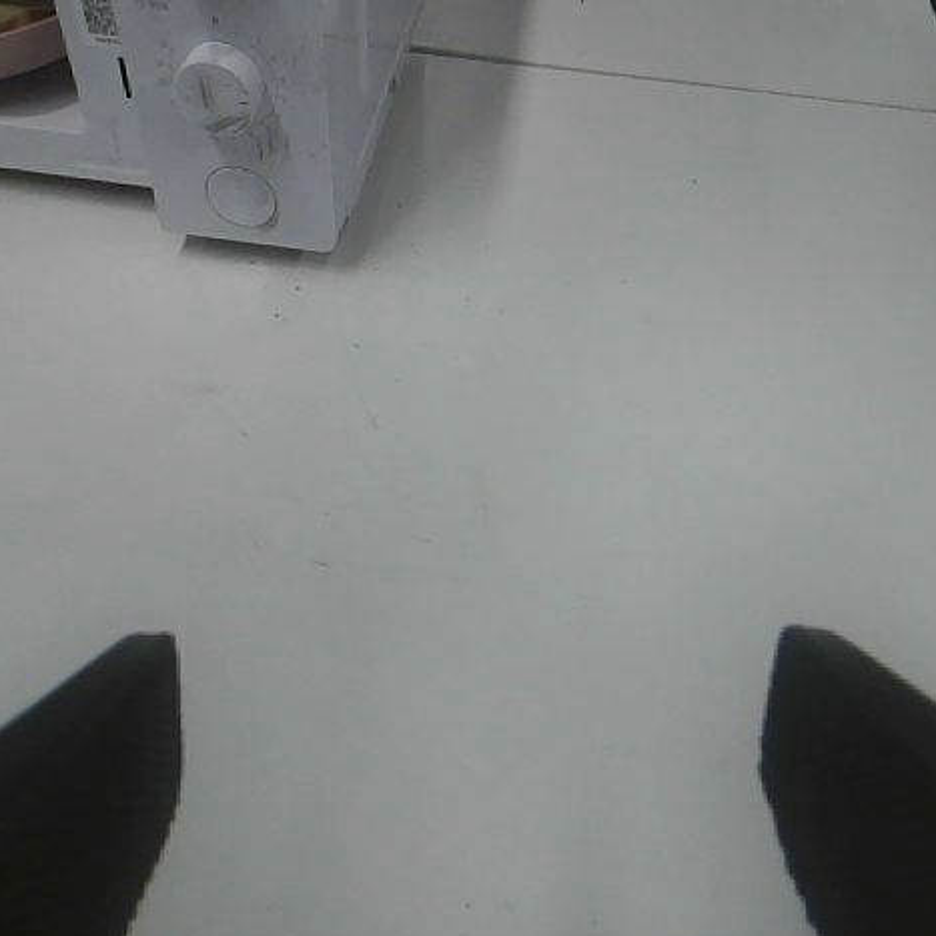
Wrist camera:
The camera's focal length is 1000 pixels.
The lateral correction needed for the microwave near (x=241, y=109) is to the left.
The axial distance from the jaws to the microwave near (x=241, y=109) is 14.7 inches.
